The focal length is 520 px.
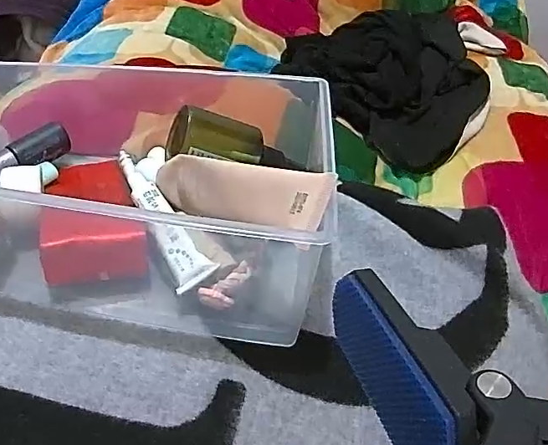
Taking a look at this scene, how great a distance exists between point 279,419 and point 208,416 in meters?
0.031

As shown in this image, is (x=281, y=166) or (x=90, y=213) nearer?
(x=90, y=213)

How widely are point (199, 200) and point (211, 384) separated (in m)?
0.095

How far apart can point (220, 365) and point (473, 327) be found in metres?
0.133

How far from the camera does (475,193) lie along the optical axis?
0.541 m

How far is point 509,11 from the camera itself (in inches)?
34.35

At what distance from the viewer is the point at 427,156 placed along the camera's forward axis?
1.978 feet

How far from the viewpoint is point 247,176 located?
24.6cm

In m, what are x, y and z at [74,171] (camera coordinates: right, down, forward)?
(-0.138, -0.034, 0.340)

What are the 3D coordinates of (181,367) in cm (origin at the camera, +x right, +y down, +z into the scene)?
(-4.0, 6.8, 23.1)

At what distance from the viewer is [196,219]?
7.97 inches

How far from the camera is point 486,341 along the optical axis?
251 mm

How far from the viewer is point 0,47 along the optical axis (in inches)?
36.58

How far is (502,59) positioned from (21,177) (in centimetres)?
72.7

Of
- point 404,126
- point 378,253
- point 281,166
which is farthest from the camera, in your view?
point 404,126

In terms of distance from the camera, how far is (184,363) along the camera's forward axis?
0.764 feet

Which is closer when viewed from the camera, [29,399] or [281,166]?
[29,399]

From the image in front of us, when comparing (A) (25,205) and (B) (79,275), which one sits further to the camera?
(B) (79,275)

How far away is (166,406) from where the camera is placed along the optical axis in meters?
0.213

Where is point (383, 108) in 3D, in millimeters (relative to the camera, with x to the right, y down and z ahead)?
(145, -139, 646)

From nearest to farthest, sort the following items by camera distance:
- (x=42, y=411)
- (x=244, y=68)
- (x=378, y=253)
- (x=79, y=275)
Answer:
(x=42, y=411), (x=79, y=275), (x=378, y=253), (x=244, y=68)

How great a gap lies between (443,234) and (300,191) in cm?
12.8

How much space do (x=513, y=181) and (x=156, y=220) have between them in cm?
46.5
